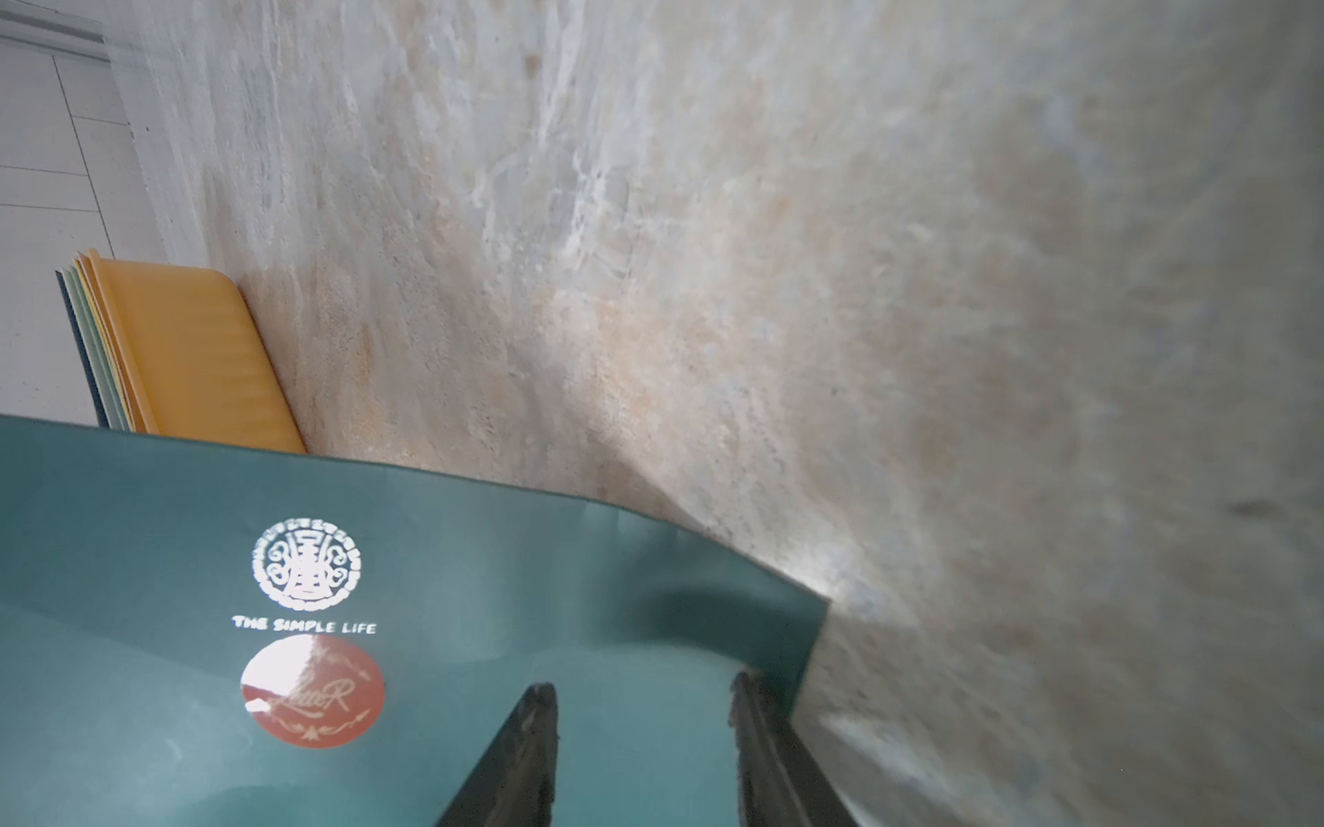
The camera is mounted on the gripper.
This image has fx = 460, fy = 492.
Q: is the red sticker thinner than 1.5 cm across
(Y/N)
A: N
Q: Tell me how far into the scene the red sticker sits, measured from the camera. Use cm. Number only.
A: 11.5
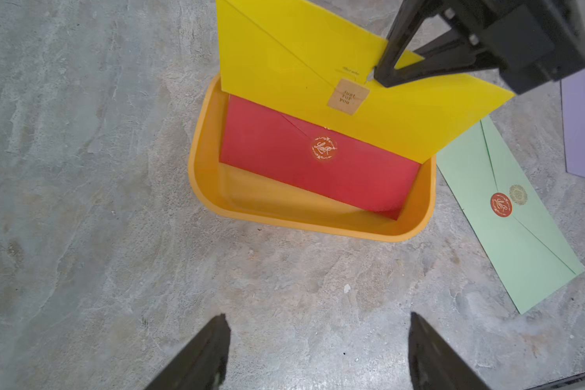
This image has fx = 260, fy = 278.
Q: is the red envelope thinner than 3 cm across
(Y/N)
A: N
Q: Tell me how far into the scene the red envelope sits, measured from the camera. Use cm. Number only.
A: 28.8
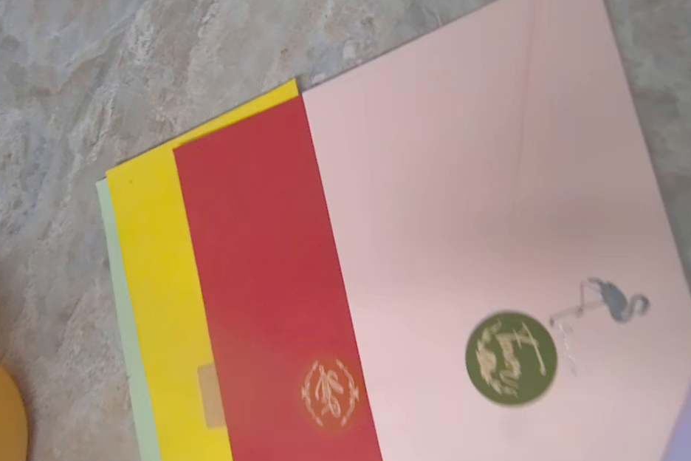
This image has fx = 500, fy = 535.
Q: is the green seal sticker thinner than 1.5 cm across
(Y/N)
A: N
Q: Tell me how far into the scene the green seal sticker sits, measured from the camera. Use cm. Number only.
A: 17.6
